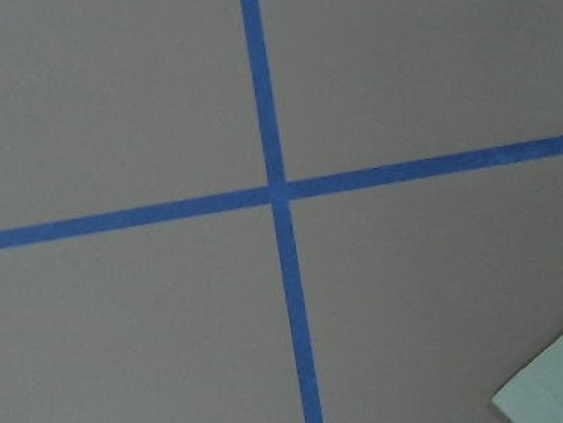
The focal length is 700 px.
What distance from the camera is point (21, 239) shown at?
0.383 m

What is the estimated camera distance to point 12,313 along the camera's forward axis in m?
0.383

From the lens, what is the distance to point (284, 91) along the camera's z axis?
0.385 m

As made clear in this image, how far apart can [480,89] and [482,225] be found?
7.3cm

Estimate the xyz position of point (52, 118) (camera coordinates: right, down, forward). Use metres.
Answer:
(-0.128, -0.052, 0.385)

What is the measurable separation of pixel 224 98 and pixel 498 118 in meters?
0.148

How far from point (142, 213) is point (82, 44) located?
0.100m

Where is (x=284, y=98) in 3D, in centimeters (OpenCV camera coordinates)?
(0.1, -6.1, 38.5)

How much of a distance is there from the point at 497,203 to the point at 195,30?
188 mm

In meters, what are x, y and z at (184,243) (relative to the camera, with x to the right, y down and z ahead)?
(-0.053, 0.018, 0.383)

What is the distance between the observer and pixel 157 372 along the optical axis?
382 millimetres

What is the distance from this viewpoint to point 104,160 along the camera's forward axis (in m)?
0.384

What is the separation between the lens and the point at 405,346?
0.381m

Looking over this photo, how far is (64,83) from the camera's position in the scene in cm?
38.5

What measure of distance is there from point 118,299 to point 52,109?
0.112 meters

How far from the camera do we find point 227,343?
1.253 ft

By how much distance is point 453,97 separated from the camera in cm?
38.4
